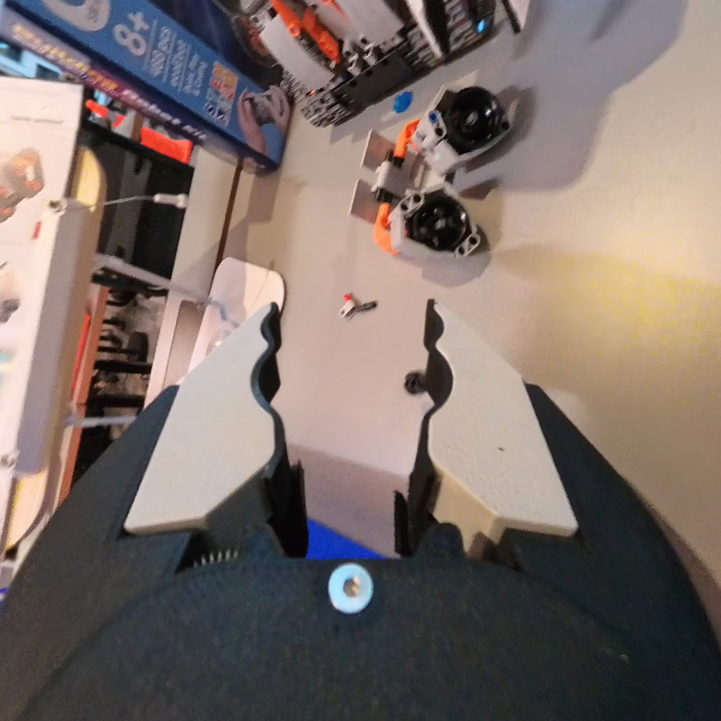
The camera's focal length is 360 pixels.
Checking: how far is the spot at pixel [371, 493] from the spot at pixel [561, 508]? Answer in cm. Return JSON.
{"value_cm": 20.3}
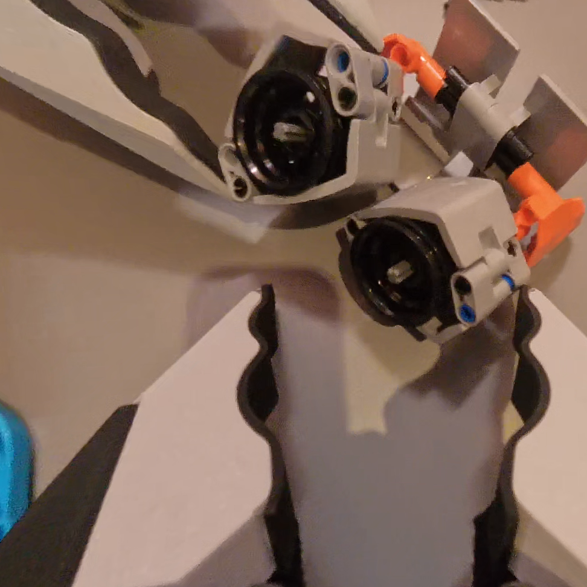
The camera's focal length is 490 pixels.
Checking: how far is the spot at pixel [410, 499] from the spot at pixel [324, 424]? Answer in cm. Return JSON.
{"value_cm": 3.6}
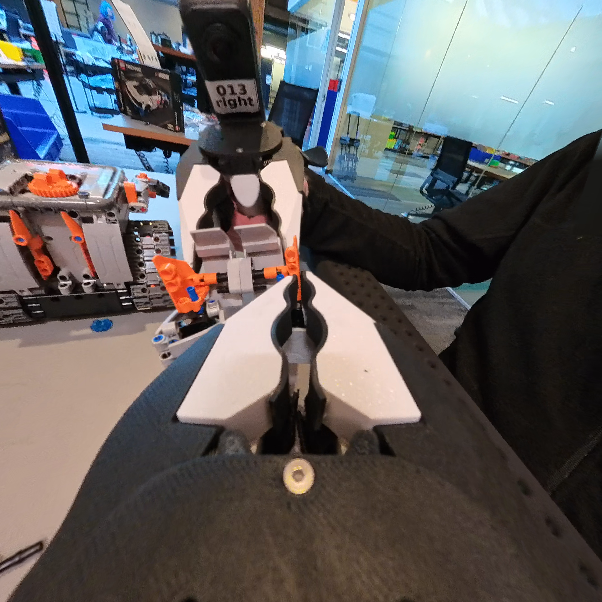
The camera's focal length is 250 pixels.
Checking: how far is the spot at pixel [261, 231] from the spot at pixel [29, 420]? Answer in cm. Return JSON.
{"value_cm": 20.5}
